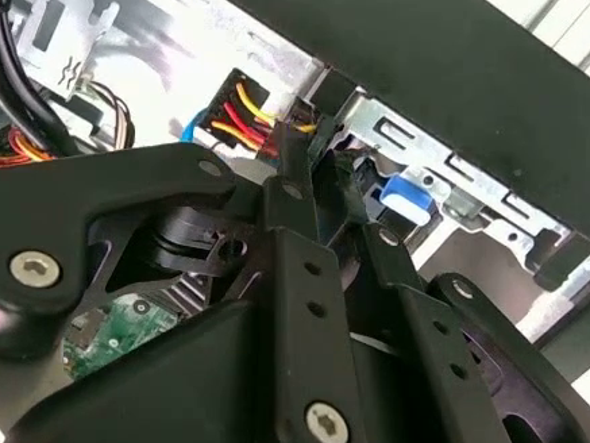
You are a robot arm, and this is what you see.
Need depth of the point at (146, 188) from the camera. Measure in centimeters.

9.4 cm

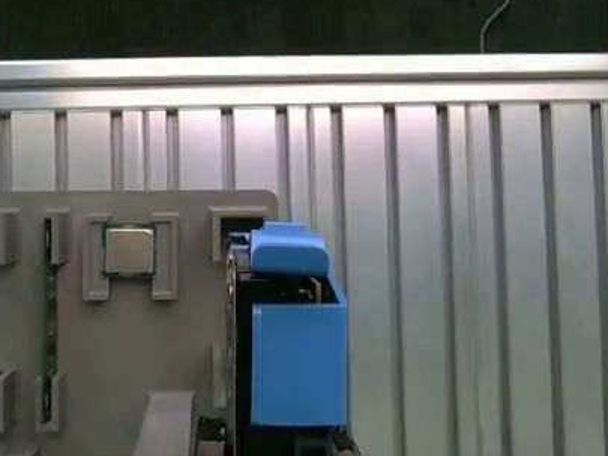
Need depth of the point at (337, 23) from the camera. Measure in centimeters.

125.7 cm

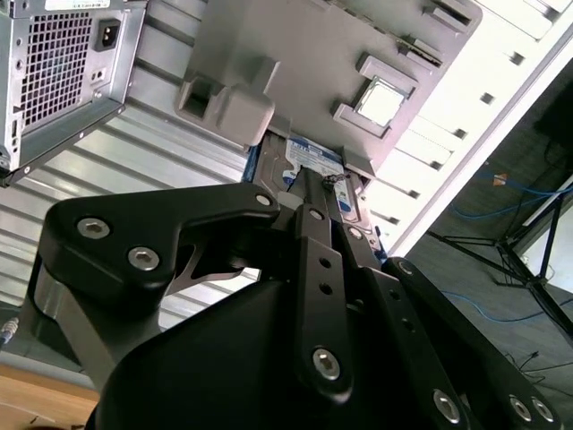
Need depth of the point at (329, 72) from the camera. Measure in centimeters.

32.8 cm

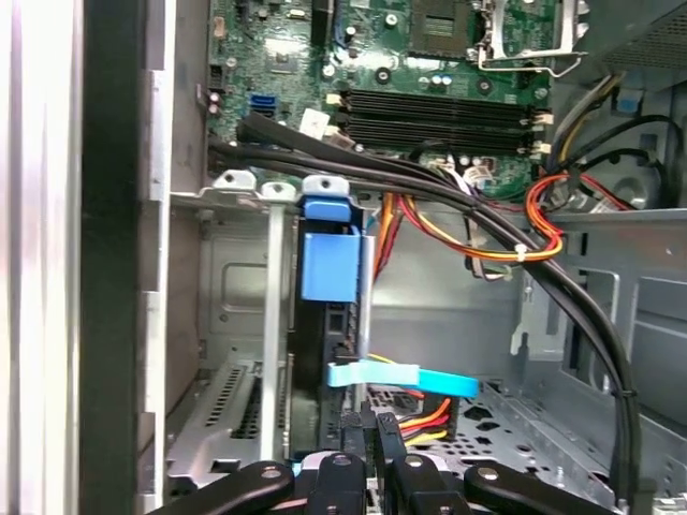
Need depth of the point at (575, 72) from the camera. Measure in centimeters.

30.6 cm

